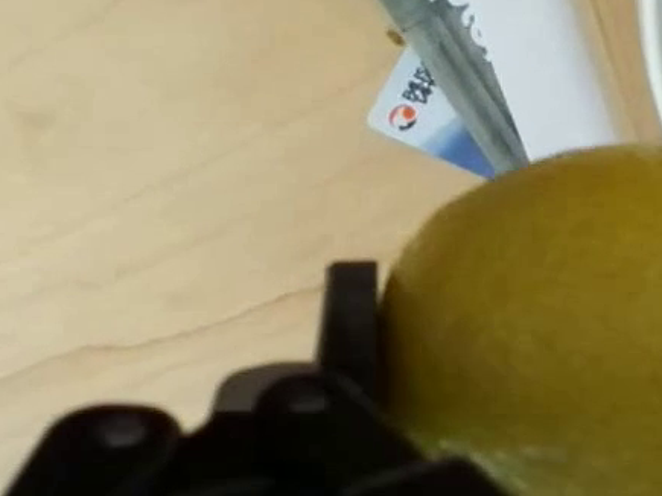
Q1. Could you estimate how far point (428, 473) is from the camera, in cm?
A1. It's roughly 10cm from the lens.

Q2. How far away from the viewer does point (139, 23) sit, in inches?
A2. Approximately 13in.

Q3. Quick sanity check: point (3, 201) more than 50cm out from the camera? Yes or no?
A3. No

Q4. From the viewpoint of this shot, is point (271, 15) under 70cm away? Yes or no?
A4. Yes

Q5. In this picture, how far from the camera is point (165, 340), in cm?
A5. The depth is 38cm.

